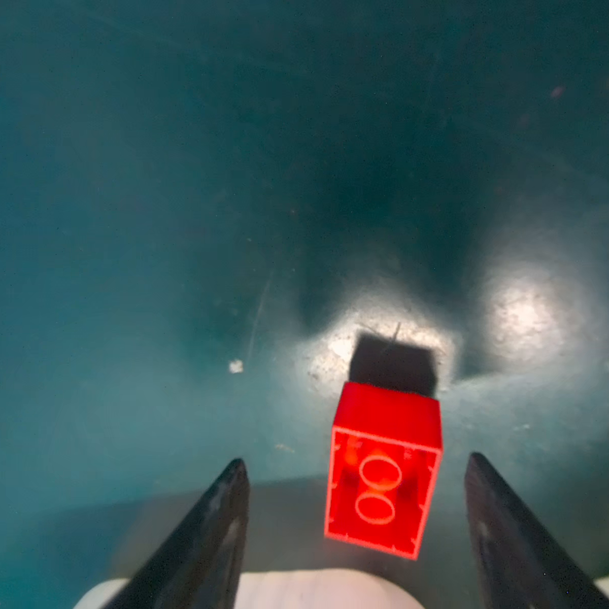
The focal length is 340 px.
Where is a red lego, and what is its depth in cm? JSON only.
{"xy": [385, 438], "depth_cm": 9.4}
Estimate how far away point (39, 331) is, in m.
0.140
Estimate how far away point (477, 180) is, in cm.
8.8
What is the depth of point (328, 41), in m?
0.083
